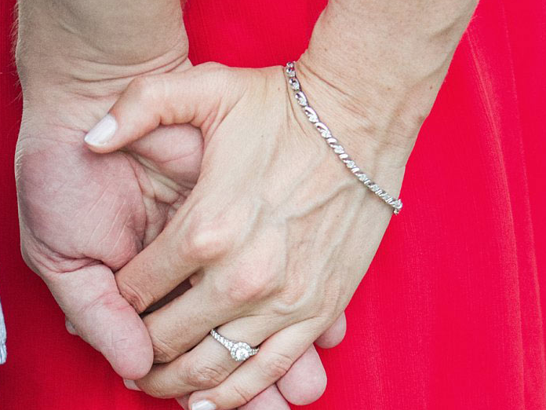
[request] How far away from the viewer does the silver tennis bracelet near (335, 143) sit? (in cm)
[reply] 58.3
